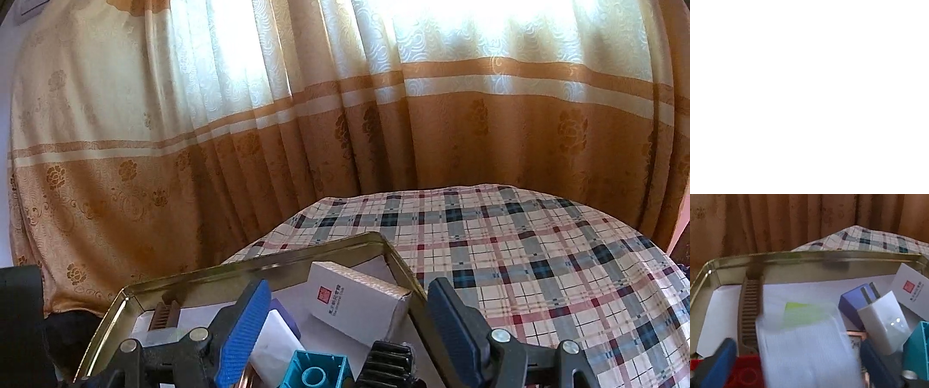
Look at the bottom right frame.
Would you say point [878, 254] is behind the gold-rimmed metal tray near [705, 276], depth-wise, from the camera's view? Yep.
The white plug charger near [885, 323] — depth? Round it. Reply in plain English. The distance between the lens and the white plug charger near [885, 323] is 12 centimetres.
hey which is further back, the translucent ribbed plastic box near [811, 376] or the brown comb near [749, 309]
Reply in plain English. Of the translucent ribbed plastic box near [811, 376] and the brown comb near [749, 309], the one with the larger depth is the brown comb.
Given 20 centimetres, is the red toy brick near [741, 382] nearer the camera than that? Yep.
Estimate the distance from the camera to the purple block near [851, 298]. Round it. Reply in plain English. From the lens, the purple block near [851, 298] is about 16 centimetres away.
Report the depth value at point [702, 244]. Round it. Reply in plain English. Measured from the camera, point [702, 244] is 82 centimetres away.
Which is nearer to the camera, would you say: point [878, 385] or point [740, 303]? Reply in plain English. Between point [878, 385] and point [740, 303], the lens is nearest to point [878, 385].
